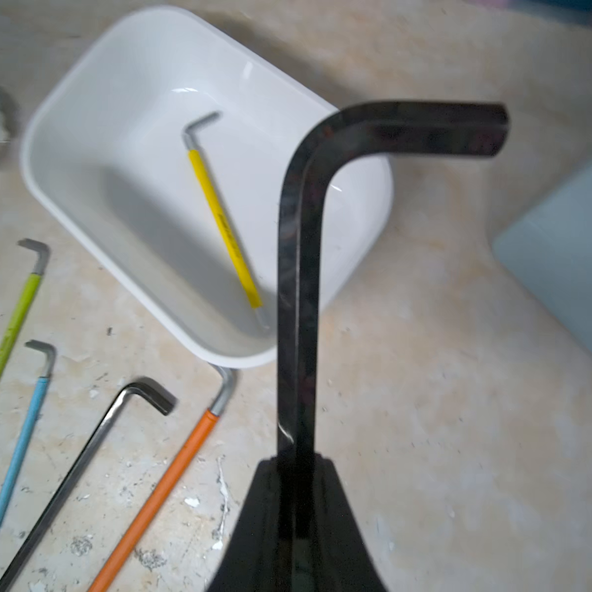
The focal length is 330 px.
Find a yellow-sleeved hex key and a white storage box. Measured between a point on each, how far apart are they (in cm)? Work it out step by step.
Yellow-sleeved hex key: at (225, 225), depth ≈ 26.3 cm
White storage box: at (115, 154), depth ≈ 29.1 cm
Offset in the image plane ≈ 12.0 cm
Depth offset = 29.1 − 26.3 = 2.8 cm
Straight-line distance = √(offset in the image plane² + depth offset²) = √(12.0² + 2.8²) = 12.3 cm
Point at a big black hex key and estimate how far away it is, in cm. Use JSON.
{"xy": [302, 267], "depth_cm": 7.6}
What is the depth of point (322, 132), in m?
0.070
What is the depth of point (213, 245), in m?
0.268
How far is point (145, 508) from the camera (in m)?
0.231
